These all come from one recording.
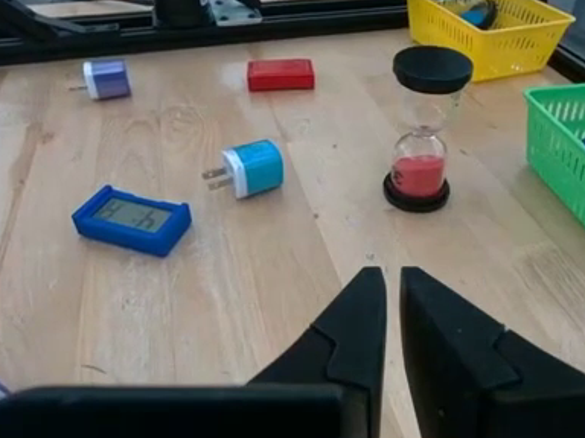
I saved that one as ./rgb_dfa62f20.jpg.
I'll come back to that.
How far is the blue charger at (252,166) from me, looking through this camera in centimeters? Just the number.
32.9
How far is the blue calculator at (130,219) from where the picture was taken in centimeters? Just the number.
31.3
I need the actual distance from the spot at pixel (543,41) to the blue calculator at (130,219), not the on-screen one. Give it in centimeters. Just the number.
40.5
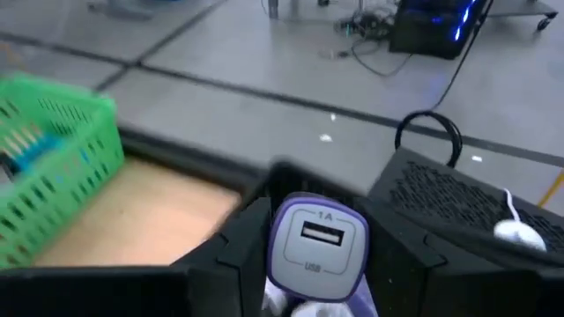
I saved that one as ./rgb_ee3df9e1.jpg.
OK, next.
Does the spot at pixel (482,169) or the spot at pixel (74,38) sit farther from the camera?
spot at pixel (74,38)
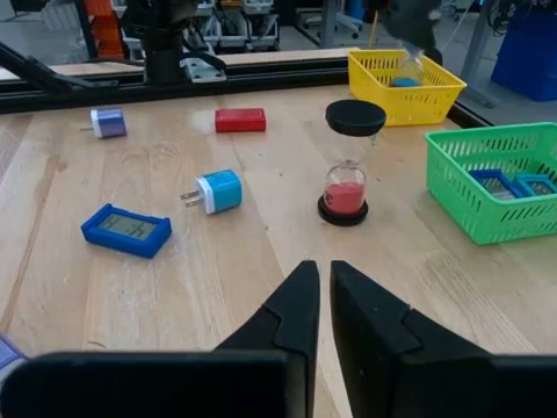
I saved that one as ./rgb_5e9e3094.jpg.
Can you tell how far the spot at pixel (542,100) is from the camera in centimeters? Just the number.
262.9
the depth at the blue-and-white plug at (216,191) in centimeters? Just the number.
32.8
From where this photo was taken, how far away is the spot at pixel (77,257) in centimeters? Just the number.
29.8
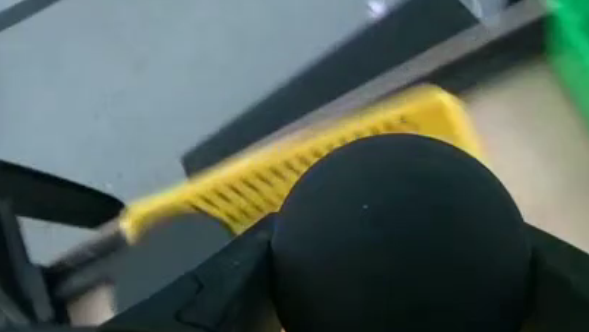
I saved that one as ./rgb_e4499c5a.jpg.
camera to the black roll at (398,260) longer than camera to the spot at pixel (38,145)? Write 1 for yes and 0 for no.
0
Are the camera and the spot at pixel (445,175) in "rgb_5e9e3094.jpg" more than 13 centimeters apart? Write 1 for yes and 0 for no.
1
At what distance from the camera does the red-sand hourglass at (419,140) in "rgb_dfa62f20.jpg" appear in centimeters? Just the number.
30.1
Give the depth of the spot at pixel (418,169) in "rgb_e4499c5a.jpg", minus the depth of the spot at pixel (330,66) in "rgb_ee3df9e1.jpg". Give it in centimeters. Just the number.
-176.3
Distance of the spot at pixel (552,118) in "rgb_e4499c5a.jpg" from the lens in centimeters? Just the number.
22.7
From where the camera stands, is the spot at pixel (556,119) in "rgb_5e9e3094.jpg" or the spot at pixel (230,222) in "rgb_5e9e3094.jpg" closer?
spot at pixel (230,222) in "rgb_5e9e3094.jpg"
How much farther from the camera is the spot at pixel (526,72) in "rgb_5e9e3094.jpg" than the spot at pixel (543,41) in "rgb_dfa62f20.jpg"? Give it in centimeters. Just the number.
219.5
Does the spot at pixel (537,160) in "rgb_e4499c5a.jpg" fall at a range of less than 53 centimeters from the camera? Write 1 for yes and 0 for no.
1
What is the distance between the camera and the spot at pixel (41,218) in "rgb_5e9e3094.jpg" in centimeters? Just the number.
33.2
